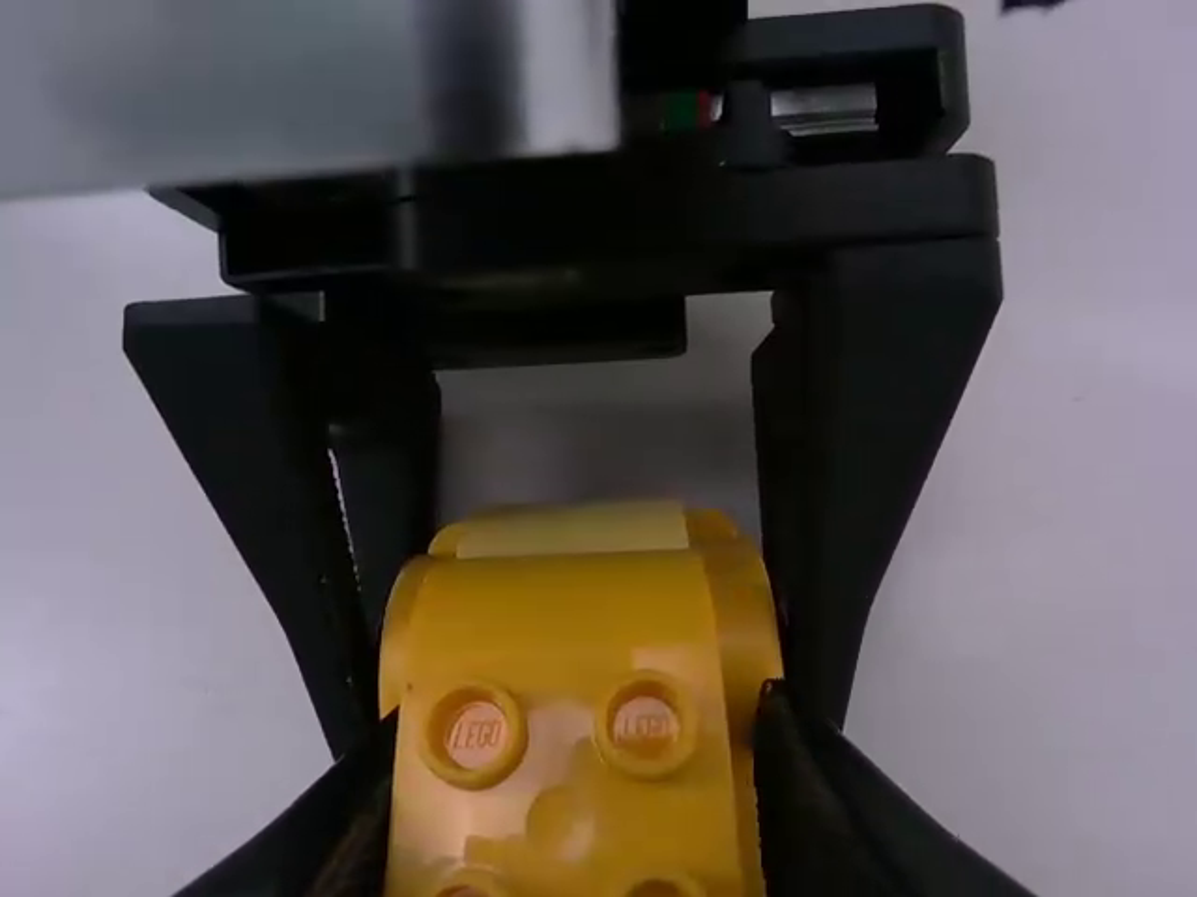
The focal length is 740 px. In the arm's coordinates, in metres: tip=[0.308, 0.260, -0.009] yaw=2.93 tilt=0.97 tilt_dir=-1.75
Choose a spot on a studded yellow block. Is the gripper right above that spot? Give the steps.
Studded yellow block: pixel (580, 654)
Going straight down, the gripper lands at: (606, 726)
Gap right in the picture ≈ -0.001 m
Gap up in the picture ≈ 0.003 m
Picture right, in the arm's axes = (cos(yaw), sin(yaw)) = (cos(2.93), sin(2.93)) = (-0.978, 0.210)
Picture up, in the arm's axes = (-sin(yaw), cos(yaw)) = (-0.210, -0.978)
Move = gap right · picture right + gap up · picture up = -0.001 · (-0.978, 0.210) + 0.003 · (-0.210, -0.978) = (0.000, -0.003) m
Target = tip + move = (0.308, 0.260) + (0.000, -0.003) = (0.308, 0.257) m
Length of the move = √(0.000² + (-0.003)²) = 0.003 m
Lined up (within 0.02 m)? 0.003 < 0.02, so yes
